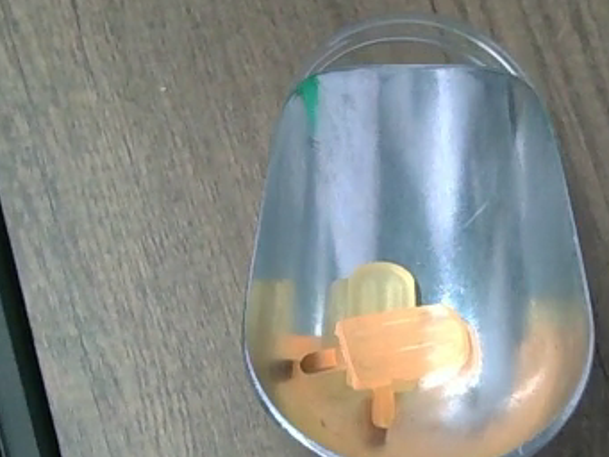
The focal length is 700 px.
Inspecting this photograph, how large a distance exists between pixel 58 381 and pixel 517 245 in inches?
7.24

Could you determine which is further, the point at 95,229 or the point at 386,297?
the point at 95,229

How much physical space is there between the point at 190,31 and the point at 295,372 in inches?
8.15

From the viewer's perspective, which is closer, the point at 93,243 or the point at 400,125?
the point at 400,125

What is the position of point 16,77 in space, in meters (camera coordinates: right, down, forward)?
(-0.104, -0.054, 0.280)

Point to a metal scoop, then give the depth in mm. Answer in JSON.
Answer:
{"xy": [415, 182], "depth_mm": 134}

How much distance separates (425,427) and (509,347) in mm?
20

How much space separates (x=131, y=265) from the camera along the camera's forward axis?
261 mm

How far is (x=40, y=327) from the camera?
254 mm

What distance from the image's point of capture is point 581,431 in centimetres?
24.6

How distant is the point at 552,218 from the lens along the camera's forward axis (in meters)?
0.122

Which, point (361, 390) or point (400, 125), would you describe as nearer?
point (361, 390)

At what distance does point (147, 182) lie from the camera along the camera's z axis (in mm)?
270

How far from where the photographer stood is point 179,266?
0.261 metres

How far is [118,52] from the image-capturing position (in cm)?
28.4

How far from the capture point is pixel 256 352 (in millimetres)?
110

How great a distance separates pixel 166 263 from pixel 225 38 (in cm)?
9.2

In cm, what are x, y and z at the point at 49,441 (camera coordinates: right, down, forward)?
(-8.6, 7.3, 24.4)
